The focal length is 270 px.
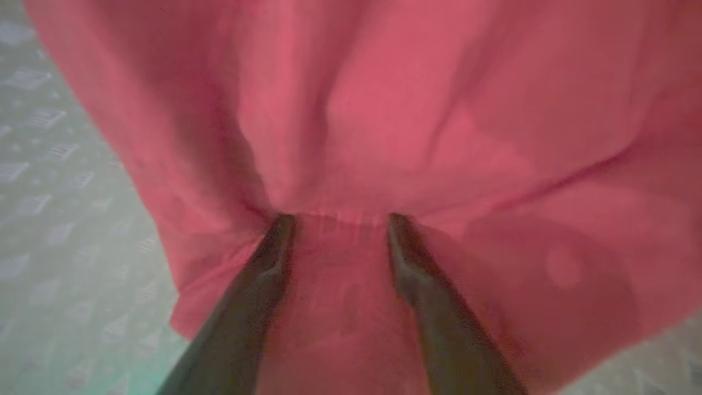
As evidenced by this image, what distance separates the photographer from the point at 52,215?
0.197 m
